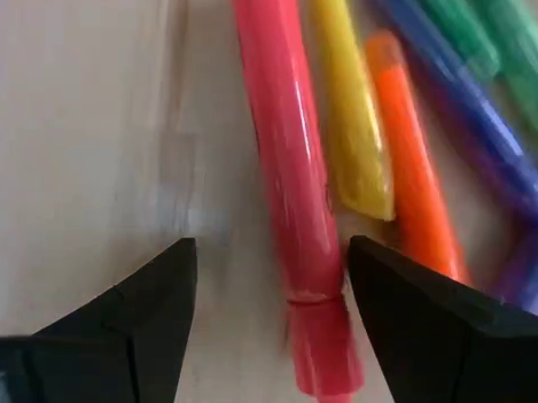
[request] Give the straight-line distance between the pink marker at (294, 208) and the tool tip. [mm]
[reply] around 20 mm
